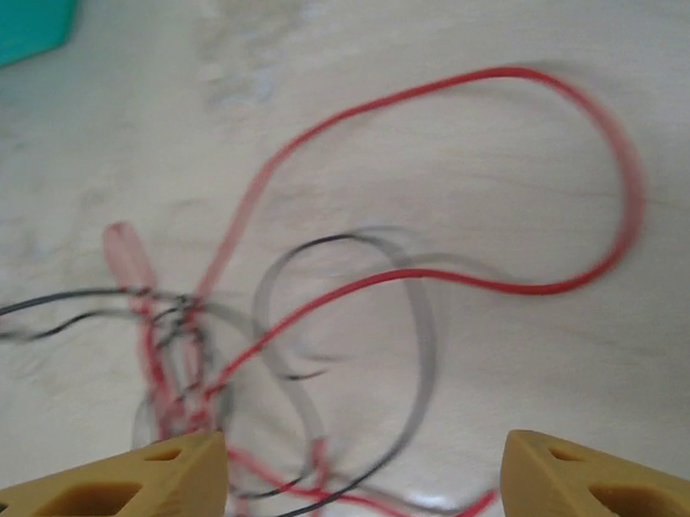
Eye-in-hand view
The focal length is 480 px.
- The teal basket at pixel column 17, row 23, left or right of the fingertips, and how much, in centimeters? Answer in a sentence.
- The left-right offset of the teal basket at pixel column 17, row 23 with respect to the end effector is 24 cm left.
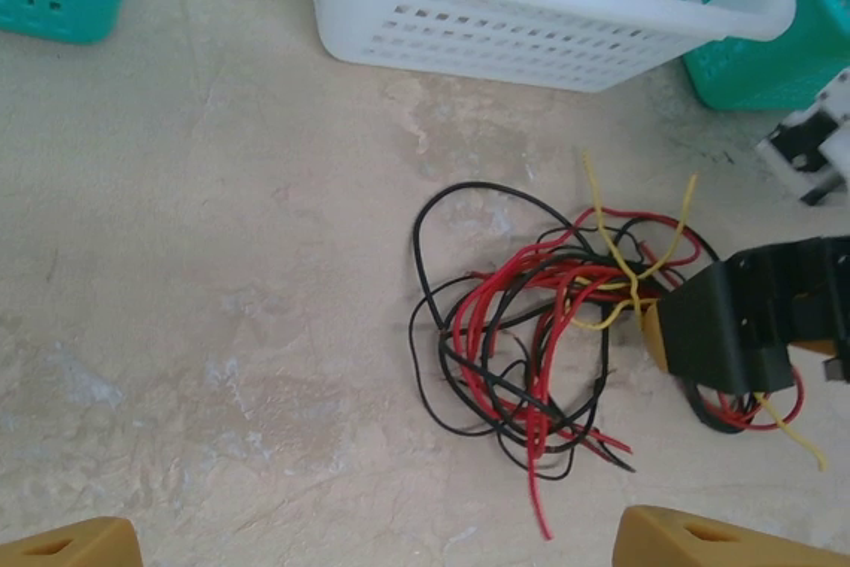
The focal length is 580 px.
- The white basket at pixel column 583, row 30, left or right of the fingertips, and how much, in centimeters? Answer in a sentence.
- The left-right offset of the white basket at pixel column 583, row 30 with respect to the end effector is 10 cm right.
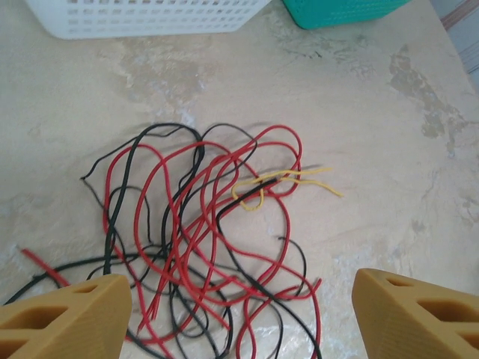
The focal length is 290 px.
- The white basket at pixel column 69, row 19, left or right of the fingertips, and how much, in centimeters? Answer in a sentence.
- The left-right offset of the white basket at pixel column 69, row 19 with respect to the end effector is 13 cm left.
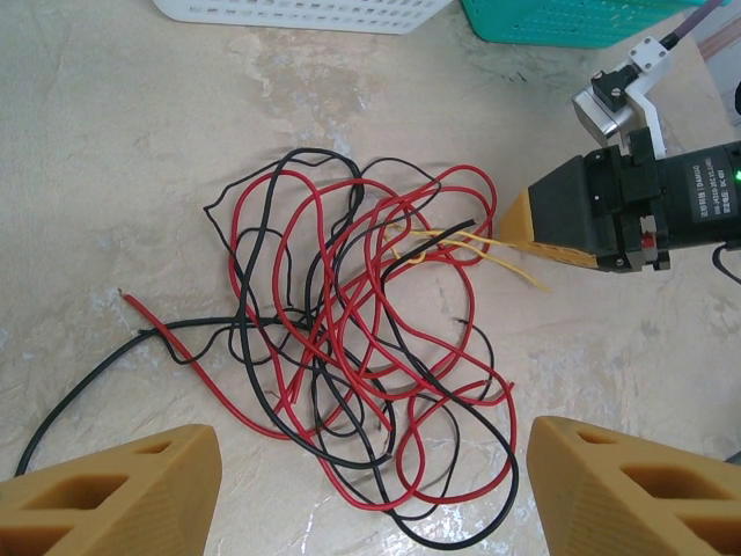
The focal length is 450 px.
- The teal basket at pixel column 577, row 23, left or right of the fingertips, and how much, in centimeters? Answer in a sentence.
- The left-right offset of the teal basket at pixel column 577, row 23 with respect to the end effector is 19 cm right.
